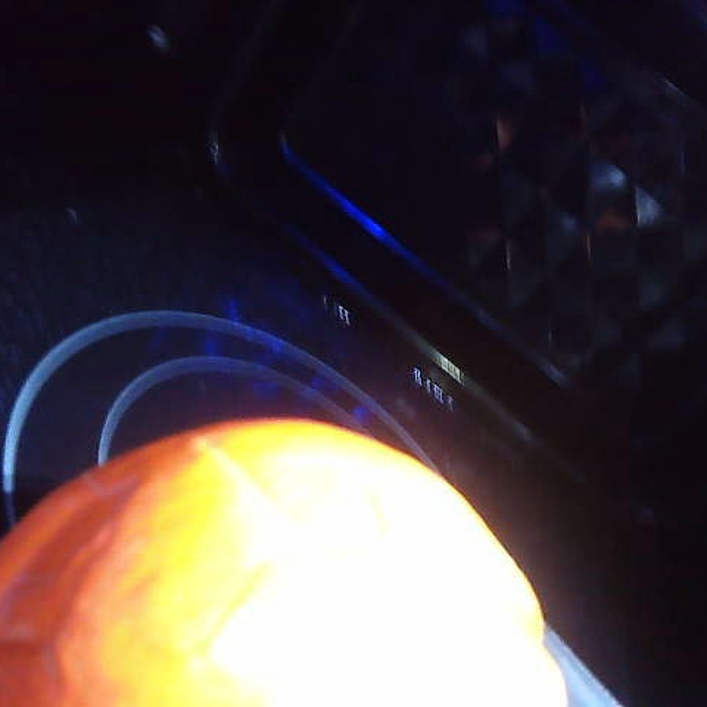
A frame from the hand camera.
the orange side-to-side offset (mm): right: 3
